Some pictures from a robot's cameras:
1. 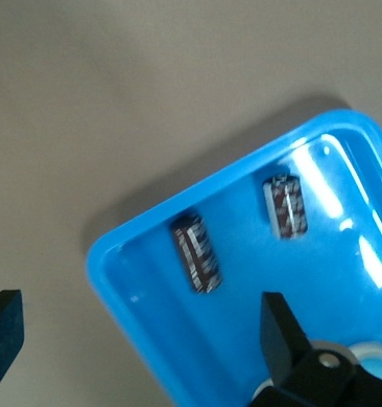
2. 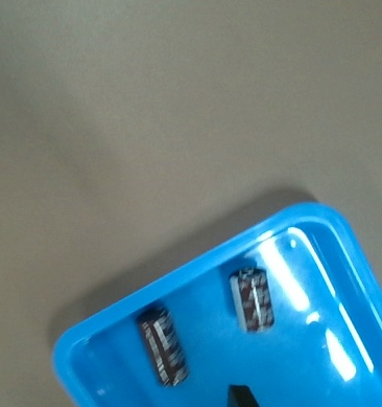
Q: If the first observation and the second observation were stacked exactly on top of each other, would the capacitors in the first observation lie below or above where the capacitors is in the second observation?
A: above
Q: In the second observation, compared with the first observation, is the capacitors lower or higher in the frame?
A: lower
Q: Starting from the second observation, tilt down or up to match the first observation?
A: down
